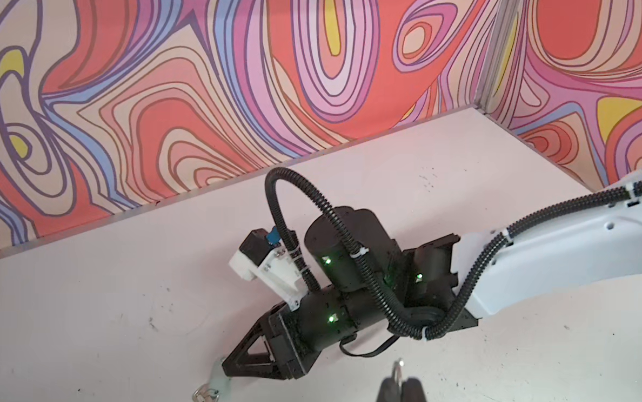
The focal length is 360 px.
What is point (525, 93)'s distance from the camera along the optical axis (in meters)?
0.841

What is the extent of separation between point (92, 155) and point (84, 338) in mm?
254

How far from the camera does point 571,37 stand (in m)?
0.689

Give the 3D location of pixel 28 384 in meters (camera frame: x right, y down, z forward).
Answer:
(-0.317, 0.193, 0.494)

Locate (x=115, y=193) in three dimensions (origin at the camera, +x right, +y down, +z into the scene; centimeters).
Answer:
(-32.3, -1.2, 68.4)

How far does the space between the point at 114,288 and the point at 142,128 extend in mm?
228

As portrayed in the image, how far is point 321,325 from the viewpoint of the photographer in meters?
0.388

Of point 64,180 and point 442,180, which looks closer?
point 64,180

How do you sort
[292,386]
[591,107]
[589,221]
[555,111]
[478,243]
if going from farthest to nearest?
[555,111] → [591,107] → [292,386] → [478,243] → [589,221]

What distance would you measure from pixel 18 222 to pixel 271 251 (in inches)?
17.67

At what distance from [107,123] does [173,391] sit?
376 millimetres

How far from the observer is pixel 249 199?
69.7 centimetres

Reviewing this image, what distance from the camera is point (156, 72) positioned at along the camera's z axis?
0.608 m

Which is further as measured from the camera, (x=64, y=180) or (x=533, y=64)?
(x=533, y=64)

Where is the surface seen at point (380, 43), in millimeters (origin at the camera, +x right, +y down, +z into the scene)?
(127, -305, 737)

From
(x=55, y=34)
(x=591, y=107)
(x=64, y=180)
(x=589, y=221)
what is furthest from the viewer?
(x=591, y=107)

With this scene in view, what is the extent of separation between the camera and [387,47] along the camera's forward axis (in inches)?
29.55

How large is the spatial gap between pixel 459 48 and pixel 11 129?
82.2cm

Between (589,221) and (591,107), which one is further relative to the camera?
(591,107)

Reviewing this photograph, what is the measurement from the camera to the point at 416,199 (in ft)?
2.233

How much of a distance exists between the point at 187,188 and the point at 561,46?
2.717 feet

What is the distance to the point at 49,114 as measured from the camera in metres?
0.585

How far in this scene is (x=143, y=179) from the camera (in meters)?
0.691
